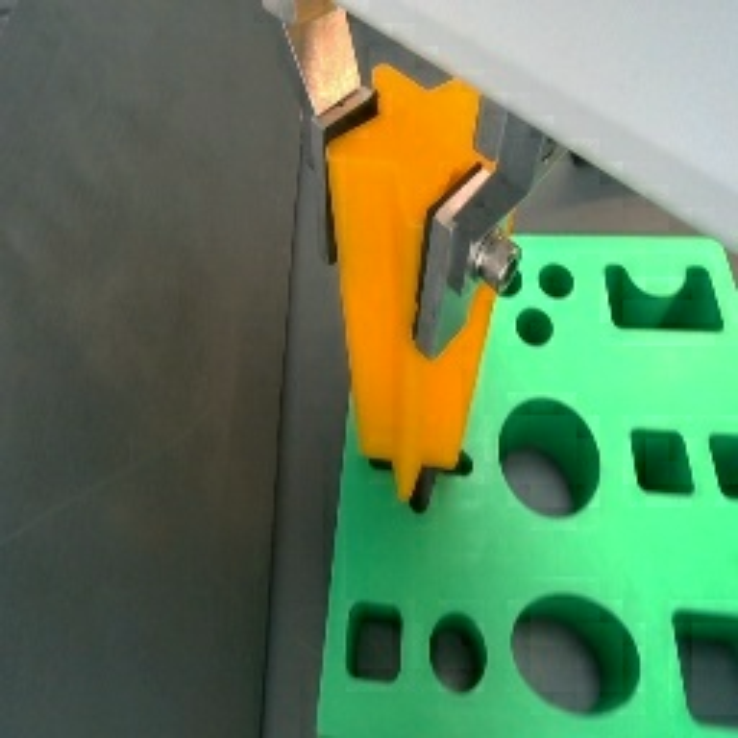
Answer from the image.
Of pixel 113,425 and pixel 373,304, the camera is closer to pixel 373,304.
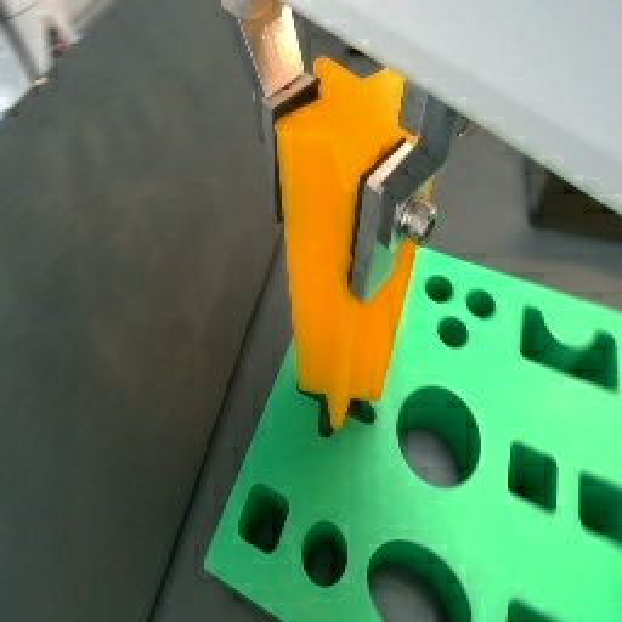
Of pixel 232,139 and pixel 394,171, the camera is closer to pixel 394,171.
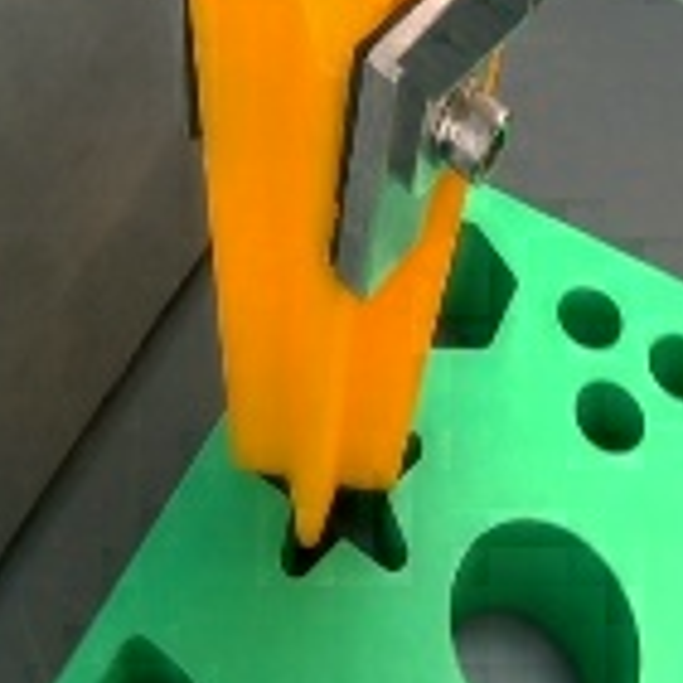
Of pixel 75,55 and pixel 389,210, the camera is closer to pixel 389,210.
